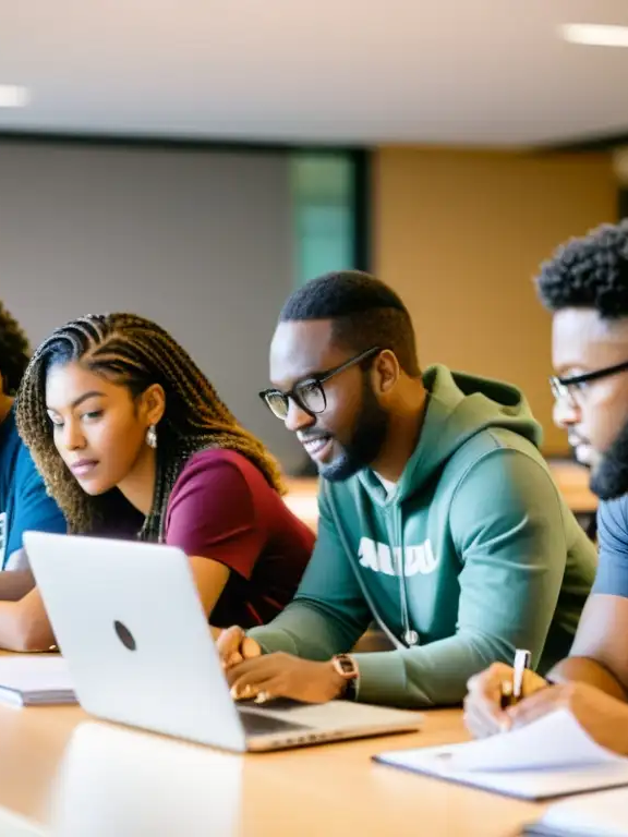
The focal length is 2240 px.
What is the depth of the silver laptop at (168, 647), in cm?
199.6
